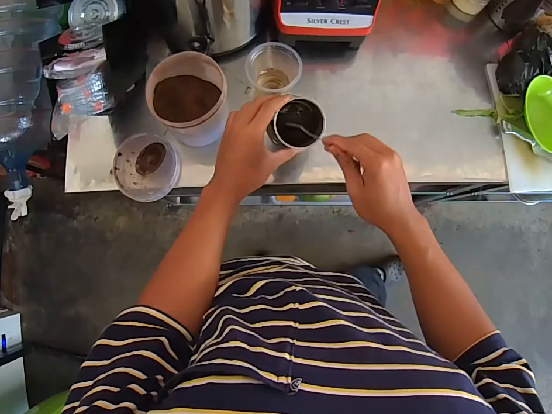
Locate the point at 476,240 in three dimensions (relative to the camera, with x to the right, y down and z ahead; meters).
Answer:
(0.891, 0.151, 1.420)

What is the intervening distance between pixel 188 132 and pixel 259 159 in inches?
6.47

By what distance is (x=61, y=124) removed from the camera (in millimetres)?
456

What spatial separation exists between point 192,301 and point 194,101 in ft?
1.073

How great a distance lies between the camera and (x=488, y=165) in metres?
0.655

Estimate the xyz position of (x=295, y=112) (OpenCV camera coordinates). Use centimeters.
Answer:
(2.9, -14.7, 54.6)

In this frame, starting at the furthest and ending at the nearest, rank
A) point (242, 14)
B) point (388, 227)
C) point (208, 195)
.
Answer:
point (242, 14), point (208, 195), point (388, 227)

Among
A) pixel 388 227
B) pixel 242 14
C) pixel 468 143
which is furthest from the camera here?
pixel 468 143

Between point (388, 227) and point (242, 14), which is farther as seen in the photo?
point (242, 14)

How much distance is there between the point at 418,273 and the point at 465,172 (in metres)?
0.357

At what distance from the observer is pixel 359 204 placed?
430 millimetres

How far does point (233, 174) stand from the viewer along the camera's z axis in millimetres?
473

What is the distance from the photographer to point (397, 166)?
1.330 feet

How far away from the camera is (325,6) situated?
0.543m

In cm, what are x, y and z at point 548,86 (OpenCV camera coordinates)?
(59.4, -26.4, 58.3)

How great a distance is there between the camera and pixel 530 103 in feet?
1.939

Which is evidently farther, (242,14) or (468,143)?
(468,143)

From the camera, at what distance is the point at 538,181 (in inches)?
25.28

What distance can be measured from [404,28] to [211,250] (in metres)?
0.753

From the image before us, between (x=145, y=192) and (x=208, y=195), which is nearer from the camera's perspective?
(x=208, y=195)

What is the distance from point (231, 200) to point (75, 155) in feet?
1.648

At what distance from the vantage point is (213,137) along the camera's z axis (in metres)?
0.619

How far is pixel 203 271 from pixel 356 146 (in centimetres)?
23.6
